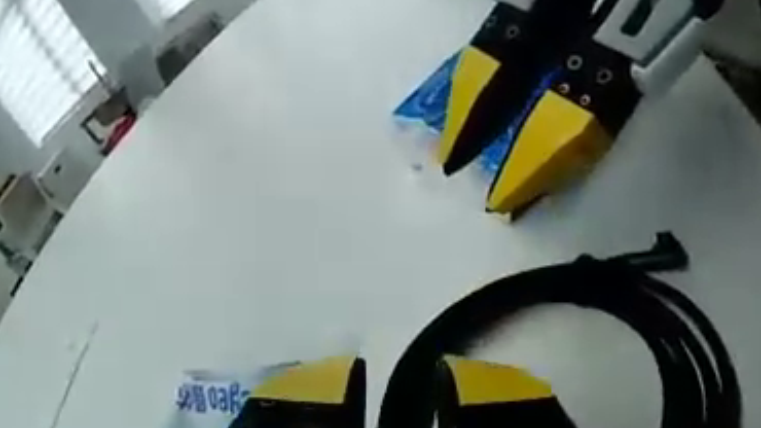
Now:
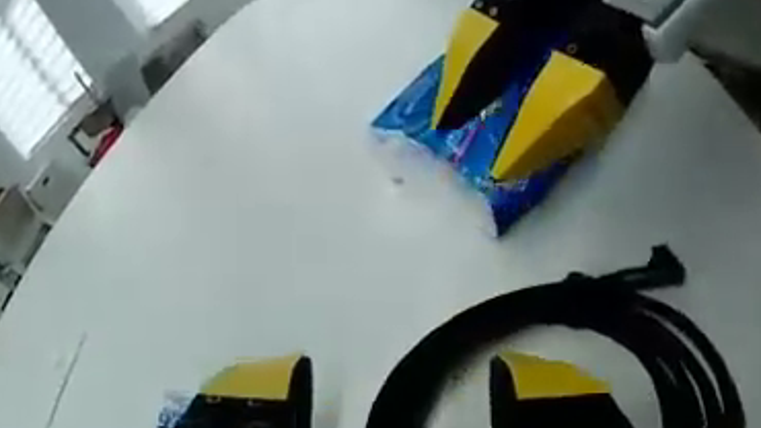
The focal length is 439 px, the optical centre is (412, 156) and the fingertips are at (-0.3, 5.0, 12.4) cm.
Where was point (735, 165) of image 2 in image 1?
[739, 161]
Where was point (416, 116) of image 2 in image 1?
[436, 106]
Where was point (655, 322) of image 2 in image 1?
[658, 302]
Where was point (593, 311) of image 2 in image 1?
[599, 292]
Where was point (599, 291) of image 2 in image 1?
[606, 272]
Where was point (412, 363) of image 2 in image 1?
[428, 339]
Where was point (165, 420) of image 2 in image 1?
[185, 396]
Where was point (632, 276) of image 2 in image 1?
[637, 260]
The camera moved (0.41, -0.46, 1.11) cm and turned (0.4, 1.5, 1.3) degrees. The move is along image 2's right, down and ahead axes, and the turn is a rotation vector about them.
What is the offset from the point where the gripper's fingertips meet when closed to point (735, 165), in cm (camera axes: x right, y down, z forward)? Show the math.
Match in image 1: (739, 161)
Lens distortion: too large to triangulate
Depth by eye ~ 16.4 cm
Right of the camera ~ 15.1 cm
Down from the camera ~ 0.4 cm
Offset = (right, down, depth) - fingertips = (15.1, 0.4, 16.4) - (-0.3, 5.0, 12.4) = (15.4, -4.6, 4.0) cm
Between the fingers? no
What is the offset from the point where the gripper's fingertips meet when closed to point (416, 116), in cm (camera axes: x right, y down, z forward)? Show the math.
Match in image 1: (436, 106)
Lens distortion: small
With the camera's turn undone = (436, 106) rotated by (-0.4, -1.5, -1.3) degrees = (423, 109)
Disparity in x = 423 - 416 = 7 px, too small to triangulate
Depth by eye ~ 21.9 cm
Right of the camera = (x - centre x) * depth / focal length = (416 - 412) * 21.9 / 439 = 0.2 cm
Down from the camera = (y - centre y) * depth / focal length = (116 - 156) * 21.9 / 439 = -2.0 cm
Offset = (right, down, depth) - fingertips = (0.2, -2.0, 21.9) - (-0.3, 5.0, 12.4) = (0.5, -7.0, 9.5) cm
Between the fingers? no
